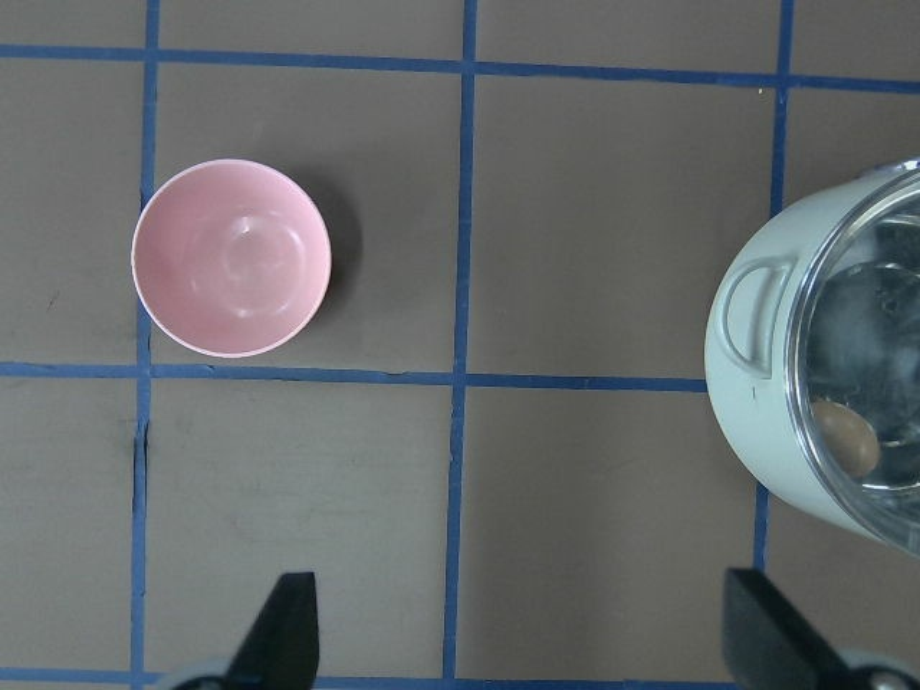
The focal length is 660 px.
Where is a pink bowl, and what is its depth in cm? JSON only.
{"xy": [232, 255], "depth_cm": 50.0}
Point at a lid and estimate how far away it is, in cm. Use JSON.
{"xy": [854, 334], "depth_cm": 48.5}
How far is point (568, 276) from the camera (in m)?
0.513
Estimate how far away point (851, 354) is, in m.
0.486
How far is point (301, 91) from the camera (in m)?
0.505
